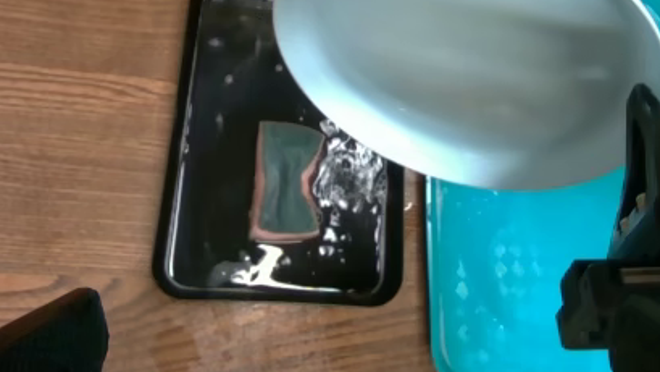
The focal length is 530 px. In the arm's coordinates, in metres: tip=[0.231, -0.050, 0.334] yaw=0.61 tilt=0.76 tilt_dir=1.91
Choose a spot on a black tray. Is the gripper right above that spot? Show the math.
Black tray: pixel (213, 147)
Spot straight below the gripper: (251, 288)
Gap right in the image ≈ -0.037 m
Gap up in the image ≈ 0.109 m
Image right, in the arm's axes = (cos(yaw), sin(yaw)) = (cos(0.61), sin(0.61)) = (0.820, 0.573)
Image up, in the arm's axes = (-sin(yaw), cos(yaw)) = (-0.573, 0.820)
Move = gap right · image right + gap up · image up = -0.037 · (0.820, 0.573) + 0.109 · (-0.573, 0.820) = (-0.093, 0.068) m
New position = tip + move = (0.231, -0.050) + (-0.093, 0.068) = (0.138, 0.018) m
Distance to move = √((-0.093)² + 0.068²) = 0.115 m
Lined up (within 0.02 m)? 0.115 ≥ 0.02, so no
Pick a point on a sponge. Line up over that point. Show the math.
Sponge: pixel (284, 179)
Spot straight below the gripper: (251, 288)
Gap right in the image ≈ 0.022 m
Gap up in the image ≈ 0.087 m
Image right, in the arm's axes = (cos(yaw), sin(yaw)) = (cos(0.61), sin(0.61)) = (0.820, 0.573)
Image up, in the arm's axes = (-sin(yaw), cos(yaw)) = (-0.573, 0.820)
Move = gap right · image right + gap up · image up = 0.022 · (0.820, 0.573) + 0.087 · (-0.573, 0.820) = (-0.032, 0.084) m
New position = tip + move = (0.231, -0.050) + (-0.032, 0.084) = (0.199, 0.034) m
Distance to move = √((-0.032)² + 0.084²) = 0.090 m
Lined up before the move (within 0.02 m)? 0.090 ≥ 0.02, so no
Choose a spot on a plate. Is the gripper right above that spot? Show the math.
Plate: pixel (470, 44)
Spot straight below the gripper: (251, 288)
Gap right in the image ≈ 0.084 m
Gap up in the image ≈ 0.116 m
Image right, in the arm's axes = (cos(yaw), sin(yaw)) = (cos(0.61), sin(0.61)) = (0.820, 0.573)
Image up, in the arm's axes = (-sin(yaw), cos(yaw)) = (-0.573, 0.820)
Move = gap right · image right + gap up · image up = 0.084 · (0.820, 0.573) + 0.116 · (-0.573, 0.820) = (0.002, 0.143) m
New position = tip + move = (0.231, -0.050) + (0.002, 0.143) = (0.233, 0.093) m
Distance to move = √(0.002² + 0.143²) = 0.143 m
Lined up (within 0.02 m)? 0.143 ≥ 0.02, so no
